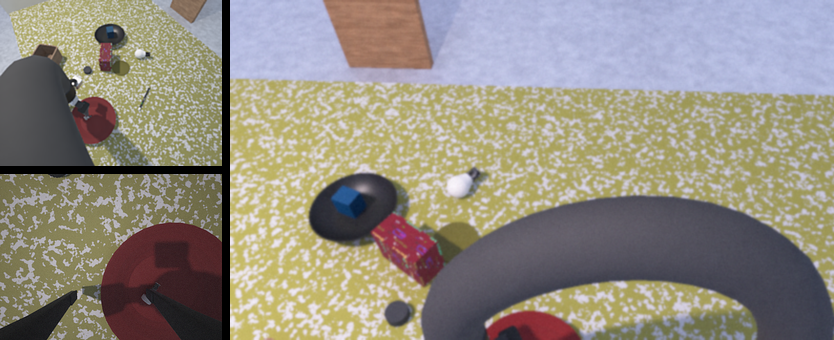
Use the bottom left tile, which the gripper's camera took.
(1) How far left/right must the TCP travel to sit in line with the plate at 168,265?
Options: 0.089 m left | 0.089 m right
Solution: 0.089 m right
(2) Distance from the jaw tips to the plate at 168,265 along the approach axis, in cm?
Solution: 1.3 cm.
